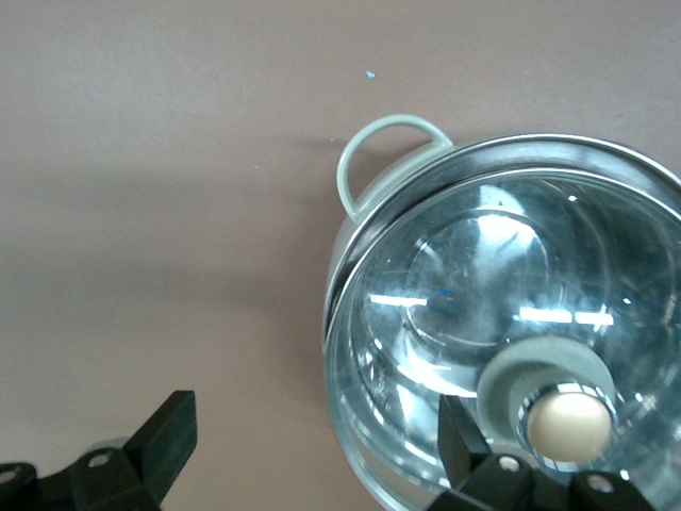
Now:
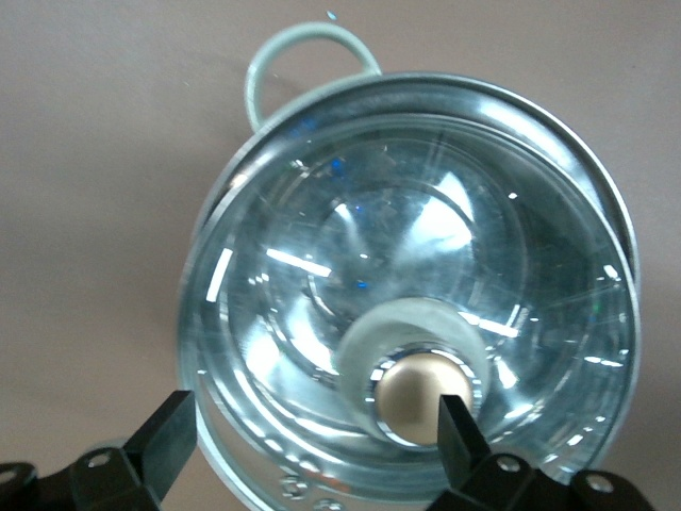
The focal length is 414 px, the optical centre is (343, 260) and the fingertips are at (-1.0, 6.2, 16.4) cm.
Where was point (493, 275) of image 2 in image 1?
[573, 272]
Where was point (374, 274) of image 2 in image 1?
[464, 297]
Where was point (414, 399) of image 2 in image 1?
[565, 433]
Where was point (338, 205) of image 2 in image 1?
[422, 246]
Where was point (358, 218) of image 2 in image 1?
[440, 253]
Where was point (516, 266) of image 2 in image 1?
[595, 260]
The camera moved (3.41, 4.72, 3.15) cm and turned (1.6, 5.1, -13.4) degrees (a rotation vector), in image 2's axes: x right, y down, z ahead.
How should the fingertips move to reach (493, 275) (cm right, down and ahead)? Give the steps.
Same point in image 1: (573, 272)
Lens distortion: small
Corrected for the turn = (573, 272) rotated by (-1.6, -5.1, 13.4) degrees = (518, 329)
Parallax in y = 329 - 275 = 54 px
Pixels from centre = 329 - 260 = 69 px
Depth = (focal length * move down - pixels from centre * move ahead) / parallax = (414 * 4.72 - 69 * 3.15) / 54 = (1954.08 - 217.35) / 54 = 1736.73 / 54 = 32.2 cm
Right of the camera = (x - centre x) * depth / focal length = (493 - 343) * 32.2 / 414 = 11.7 cm
Down from the camera = (y - centre y) * depth / focal length = (275 - 260) * 32.2 / 414 = 1.2 cm
From the fingertips = (right, down, depth) - fingertips = (11.7, 1.2, 32.2) - (-1.0, 6.2, 16.4) = (12.7, -5.0, 15.8) cm
If I closed now, would that point be between the fingertips? no
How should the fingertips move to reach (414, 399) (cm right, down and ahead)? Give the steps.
Same point in image 1: (565, 433)
Lens distortion: small
Corrected for the turn = (565, 433) rotated by (-1.6, -5.1, 13.4) degrees = (477, 481)
Parallax in y = 481 - 399 = 82 px
Pixels from centre = 481 - 260 = 221 px
Depth = (focal length * move down - pixels from centre * move ahead) / parallax = (414 * 4.72 - 221 * 3.15) / 82 = (1954.08 - 696.15) / 82 = 1257.93 / 82 = 15.3 cm
Right of the camera = (x - centre x) * depth / focal length = (414 - 343) * 15.3 / 414 = 2.6 cm
Down from the camera = (y - centre y) * depth / focal length = (399 - 260) * 15.3 / 414 = 5.1 cm
From the fingertips = (right, down, depth) - fingertips = (2.6, 5.1, 15.3) - (-1.0, 6.2, 16.4) = (3.6, -1.1, -1.1) cm
If I closed now, would that point be between the fingertips? maybe
